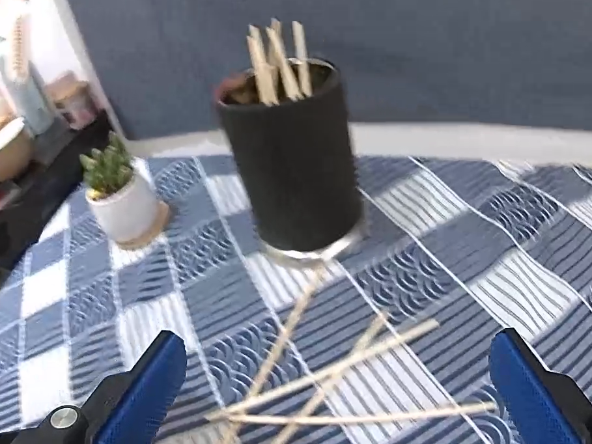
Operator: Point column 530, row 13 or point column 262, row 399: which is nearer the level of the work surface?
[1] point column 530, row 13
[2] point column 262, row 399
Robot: 2
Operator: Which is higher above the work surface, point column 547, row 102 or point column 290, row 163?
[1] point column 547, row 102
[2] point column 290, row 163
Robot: 2
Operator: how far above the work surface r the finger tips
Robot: 7 in.
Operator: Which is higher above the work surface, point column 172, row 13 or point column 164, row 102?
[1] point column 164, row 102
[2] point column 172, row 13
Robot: 2
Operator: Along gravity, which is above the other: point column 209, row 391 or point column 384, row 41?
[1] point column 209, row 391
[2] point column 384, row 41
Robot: 2
